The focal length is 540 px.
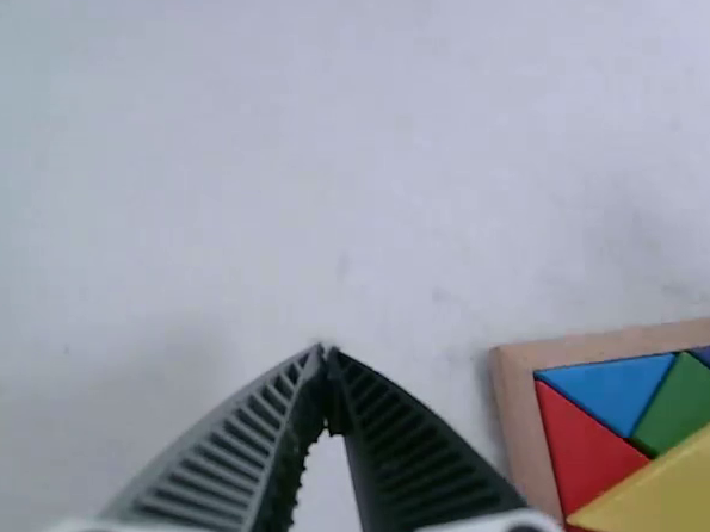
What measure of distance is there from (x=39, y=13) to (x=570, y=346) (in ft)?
0.767

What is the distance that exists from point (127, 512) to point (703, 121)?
0.235 meters

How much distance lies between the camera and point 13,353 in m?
0.169

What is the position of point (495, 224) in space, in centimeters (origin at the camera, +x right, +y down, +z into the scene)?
(5.0, -1.5, 19.2)

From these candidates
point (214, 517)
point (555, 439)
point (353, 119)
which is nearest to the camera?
point (214, 517)

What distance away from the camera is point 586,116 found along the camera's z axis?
0.688 feet

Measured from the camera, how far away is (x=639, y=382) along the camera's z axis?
16.7cm

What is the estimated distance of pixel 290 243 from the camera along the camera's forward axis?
18.6 centimetres

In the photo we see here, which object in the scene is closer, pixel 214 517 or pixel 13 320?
pixel 214 517

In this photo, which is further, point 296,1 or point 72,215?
point 296,1

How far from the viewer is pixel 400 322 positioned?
0.179 m

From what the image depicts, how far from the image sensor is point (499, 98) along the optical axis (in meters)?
0.210

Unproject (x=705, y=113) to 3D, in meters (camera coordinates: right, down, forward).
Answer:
(0.138, -0.060, 0.213)

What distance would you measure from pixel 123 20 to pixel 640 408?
231 mm

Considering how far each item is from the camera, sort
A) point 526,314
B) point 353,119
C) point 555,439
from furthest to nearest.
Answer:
1. point 353,119
2. point 526,314
3. point 555,439

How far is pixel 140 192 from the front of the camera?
0.189 metres

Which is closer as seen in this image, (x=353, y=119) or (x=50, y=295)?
(x=50, y=295)

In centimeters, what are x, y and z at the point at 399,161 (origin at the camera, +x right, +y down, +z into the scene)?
(1.6, -3.9, 19.9)

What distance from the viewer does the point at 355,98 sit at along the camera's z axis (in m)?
0.207

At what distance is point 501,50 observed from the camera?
0.218 metres

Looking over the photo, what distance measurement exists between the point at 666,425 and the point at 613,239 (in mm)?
65

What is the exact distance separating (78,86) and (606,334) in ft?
0.680

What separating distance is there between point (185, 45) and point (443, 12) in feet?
0.343
